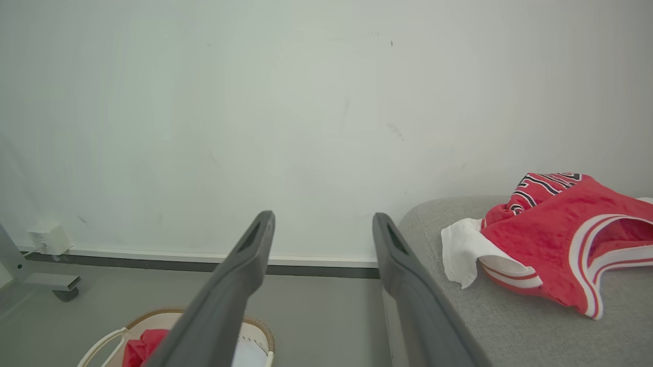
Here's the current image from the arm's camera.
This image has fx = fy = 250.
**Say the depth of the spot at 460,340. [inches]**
approx. 2.1 inches

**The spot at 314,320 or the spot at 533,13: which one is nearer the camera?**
the spot at 533,13

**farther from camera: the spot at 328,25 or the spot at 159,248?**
the spot at 159,248

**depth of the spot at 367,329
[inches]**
approx. 23.5 inches

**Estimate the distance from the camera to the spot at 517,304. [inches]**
approx. 9.4 inches

